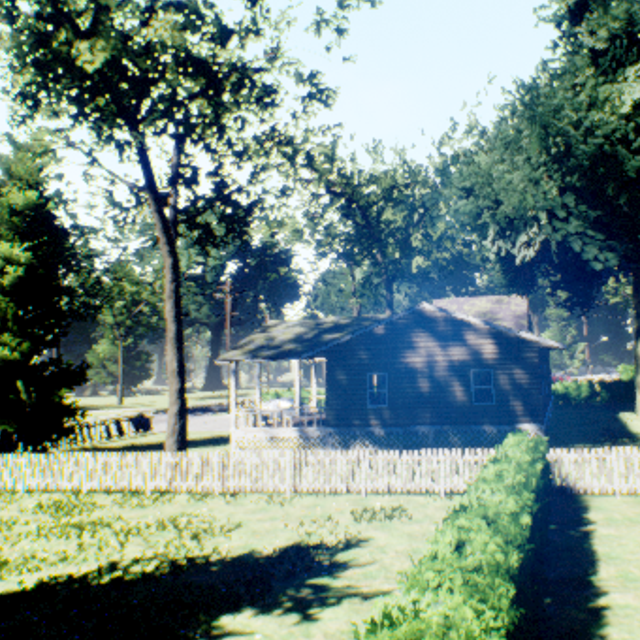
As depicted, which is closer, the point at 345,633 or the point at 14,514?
the point at 345,633

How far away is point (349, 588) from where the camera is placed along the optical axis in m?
11.6

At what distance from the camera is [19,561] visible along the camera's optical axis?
50.7 feet

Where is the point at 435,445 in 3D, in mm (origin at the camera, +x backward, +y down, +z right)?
(-27821, 5680, 5497)

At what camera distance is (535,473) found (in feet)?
41.1

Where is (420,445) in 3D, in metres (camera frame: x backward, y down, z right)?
(-28.08, 5.70, 4.84)

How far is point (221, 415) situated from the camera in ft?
184

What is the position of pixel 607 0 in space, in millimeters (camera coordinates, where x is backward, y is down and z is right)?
(-27113, -16201, 14531)

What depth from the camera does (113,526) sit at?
18.1 meters

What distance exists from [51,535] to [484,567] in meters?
13.9

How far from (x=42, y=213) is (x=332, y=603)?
91.2 feet

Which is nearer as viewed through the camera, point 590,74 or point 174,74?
point 174,74

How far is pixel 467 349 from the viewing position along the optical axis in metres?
27.3

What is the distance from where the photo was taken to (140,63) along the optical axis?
1980cm

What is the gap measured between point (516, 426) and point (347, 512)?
39.1ft

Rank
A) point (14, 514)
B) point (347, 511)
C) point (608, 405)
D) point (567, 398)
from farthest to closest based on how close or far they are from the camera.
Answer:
point (567, 398), point (608, 405), point (14, 514), point (347, 511)

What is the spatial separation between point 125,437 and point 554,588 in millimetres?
35283

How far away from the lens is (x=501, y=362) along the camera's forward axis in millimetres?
26711

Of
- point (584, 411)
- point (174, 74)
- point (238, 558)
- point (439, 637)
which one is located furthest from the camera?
point (584, 411)

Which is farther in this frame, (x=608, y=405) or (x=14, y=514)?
(x=608, y=405)

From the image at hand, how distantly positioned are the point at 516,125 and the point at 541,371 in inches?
609

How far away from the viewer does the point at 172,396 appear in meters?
23.7

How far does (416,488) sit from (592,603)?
8920 mm
